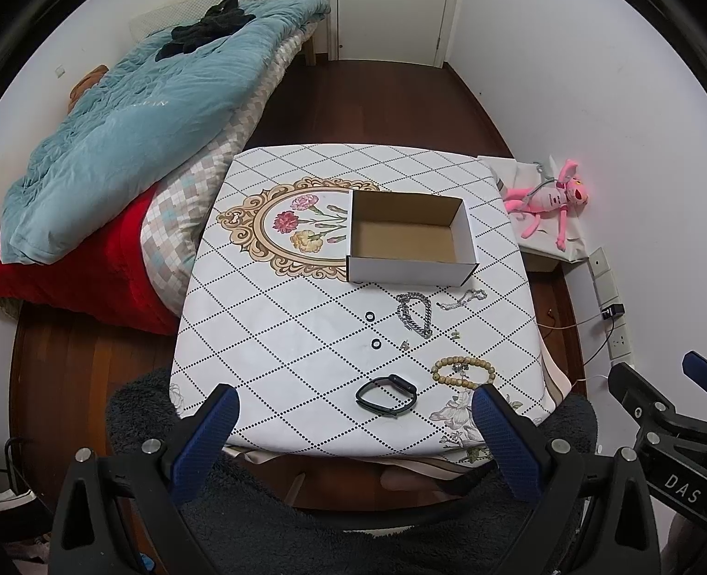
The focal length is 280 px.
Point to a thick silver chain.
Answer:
(415, 315)

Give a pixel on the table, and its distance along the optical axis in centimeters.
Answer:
(283, 336), 38.4 centimeters

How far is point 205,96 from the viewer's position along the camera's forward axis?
47.3 cm

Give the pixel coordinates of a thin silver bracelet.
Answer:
[463,300]

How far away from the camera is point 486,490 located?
0.280m

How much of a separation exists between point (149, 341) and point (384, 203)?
2.989 feet

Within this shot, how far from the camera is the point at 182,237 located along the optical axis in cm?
46.4

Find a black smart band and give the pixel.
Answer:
[387,397]

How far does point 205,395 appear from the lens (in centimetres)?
34.2

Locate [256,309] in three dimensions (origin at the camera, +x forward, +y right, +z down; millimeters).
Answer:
(400, -143, 32)

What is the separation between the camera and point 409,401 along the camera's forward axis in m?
0.351

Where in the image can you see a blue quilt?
(135, 128)

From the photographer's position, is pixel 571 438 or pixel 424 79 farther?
pixel 424 79

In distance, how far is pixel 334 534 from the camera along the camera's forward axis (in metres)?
0.248

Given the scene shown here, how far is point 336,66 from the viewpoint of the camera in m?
1.706

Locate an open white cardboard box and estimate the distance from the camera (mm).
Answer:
(412,267), 372 mm

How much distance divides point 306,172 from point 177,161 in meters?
0.286

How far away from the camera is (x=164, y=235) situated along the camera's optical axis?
43.7 centimetres

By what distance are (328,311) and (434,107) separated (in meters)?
1.638

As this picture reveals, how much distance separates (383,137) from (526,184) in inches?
28.38

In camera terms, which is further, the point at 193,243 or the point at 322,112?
the point at 322,112

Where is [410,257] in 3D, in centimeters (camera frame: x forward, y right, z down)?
(44.2, 9.1, -4.9)

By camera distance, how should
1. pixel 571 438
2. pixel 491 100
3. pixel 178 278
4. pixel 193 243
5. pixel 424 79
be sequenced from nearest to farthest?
pixel 571 438
pixel 178 278
pixel 193 243
pixel 491 100
pixel 424 79
